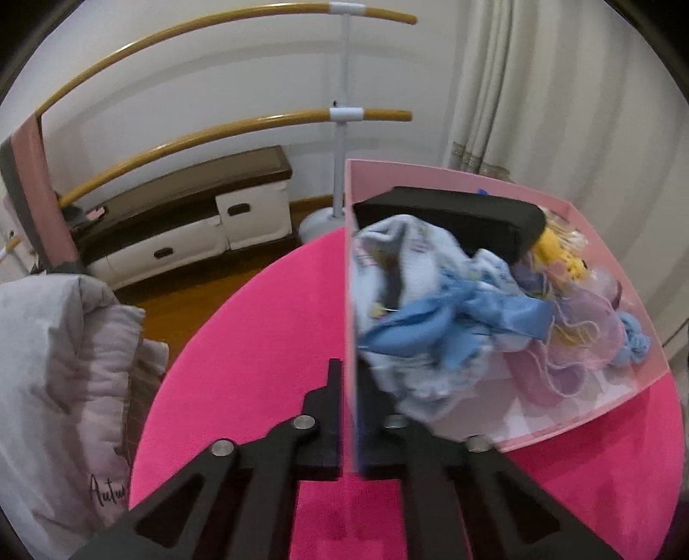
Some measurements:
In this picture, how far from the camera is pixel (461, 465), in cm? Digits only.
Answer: 6
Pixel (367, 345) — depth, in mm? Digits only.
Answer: 108
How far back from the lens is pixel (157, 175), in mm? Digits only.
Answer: 984
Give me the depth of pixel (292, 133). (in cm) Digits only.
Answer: 111
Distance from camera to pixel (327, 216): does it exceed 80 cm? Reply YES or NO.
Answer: YES
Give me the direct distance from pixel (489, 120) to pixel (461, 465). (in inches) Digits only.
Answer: 56
